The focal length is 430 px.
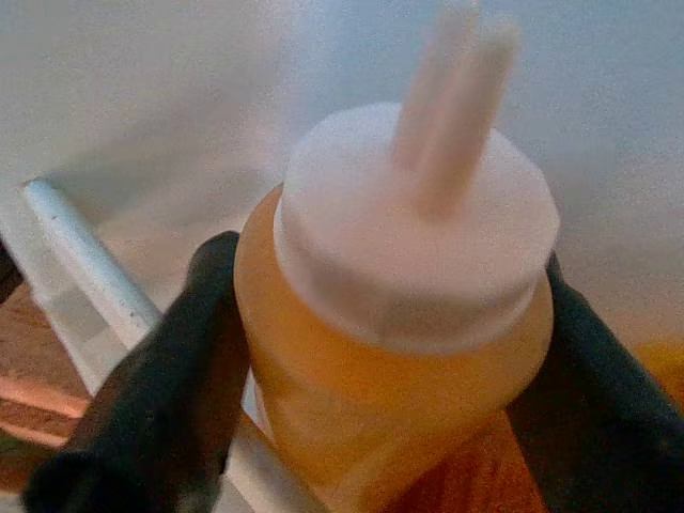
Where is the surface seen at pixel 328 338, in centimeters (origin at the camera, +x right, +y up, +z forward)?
(-0.2, -1.2, 5.8)

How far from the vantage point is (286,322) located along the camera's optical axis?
6.0cm

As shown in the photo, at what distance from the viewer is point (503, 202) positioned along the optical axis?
60 millimetres

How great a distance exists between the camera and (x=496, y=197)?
0.196ft

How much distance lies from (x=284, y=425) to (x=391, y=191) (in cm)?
4.5

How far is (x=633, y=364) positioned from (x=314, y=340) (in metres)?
0.046

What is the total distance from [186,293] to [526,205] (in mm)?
53

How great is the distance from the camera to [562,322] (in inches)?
2.59

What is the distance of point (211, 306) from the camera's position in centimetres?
6.5

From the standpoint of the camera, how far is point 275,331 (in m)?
0.061

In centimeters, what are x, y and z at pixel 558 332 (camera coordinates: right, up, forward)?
(3.3, -1.3, 6.5)

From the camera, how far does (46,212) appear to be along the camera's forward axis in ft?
0.378

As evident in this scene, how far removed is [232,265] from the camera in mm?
73

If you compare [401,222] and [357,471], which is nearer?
[401,222]

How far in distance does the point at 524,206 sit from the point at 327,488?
2.63 inches

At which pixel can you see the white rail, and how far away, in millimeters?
(86, 263), 105 millimeters
